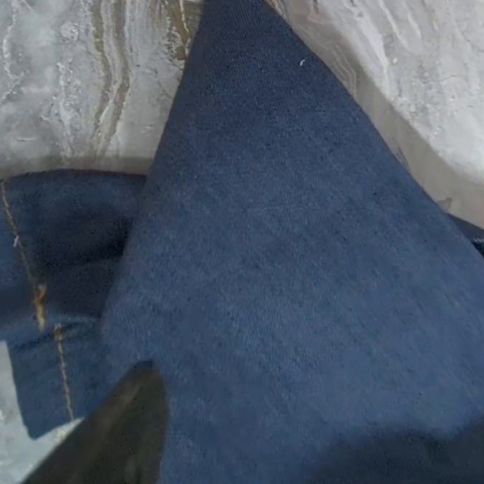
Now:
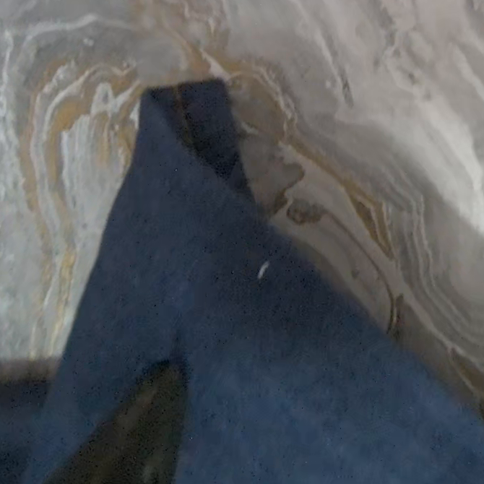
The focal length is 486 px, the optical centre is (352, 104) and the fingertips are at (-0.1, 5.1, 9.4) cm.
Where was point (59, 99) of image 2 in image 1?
out of view
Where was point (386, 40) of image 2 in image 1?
out of view
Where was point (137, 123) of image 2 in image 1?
out of view
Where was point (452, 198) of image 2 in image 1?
[371, 75]
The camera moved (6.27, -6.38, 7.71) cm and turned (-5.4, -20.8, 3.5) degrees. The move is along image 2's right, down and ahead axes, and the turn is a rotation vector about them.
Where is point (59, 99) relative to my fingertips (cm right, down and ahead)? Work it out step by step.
Same point in image 1: out of view, so can't triangulate
Depth ≈ 13.8 cm
Right of the camera = (x − centre x) × depth ÷ focal length = (59 − 352) × 13.8 ÷ 486 = -8.3 cm
Down from the camera = (y − centre y) × depth ÷ focal length = (99 − 104) × 13.8 ÷ 486 = -0.1 cm
Offset = (right, down, depth) − fingertips = (-8.3, -0.1, 13.8) − (-0.1, 5.1, 9.4) = (-8.2, -5.2, 4.4) cm
If I closed now, would that point be between the fingertips? no
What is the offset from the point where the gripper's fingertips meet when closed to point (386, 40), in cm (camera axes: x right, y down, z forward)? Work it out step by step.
Same point in image 1: out of view, so can't triangulate
Depth ≈ 14.0 cm
Right of the camera = (x − centre x) × depth ÷ focal length = (386 − 352) × 14.0 ÷ 486 = 1.0 cm
Down from the camera = (y − centre y) × depth ÷ focal length = (40 − 104) × 14.0 ÷ 486 = -1.8 cm
Offset = (right, down, depth) − fingertips = (1.0, -1.8, 14.0) − (-0.1, 5.1, 9.4) = (1.1, -6.9, 4.6) cm
If I closed now, would that point be between the fingertips? no
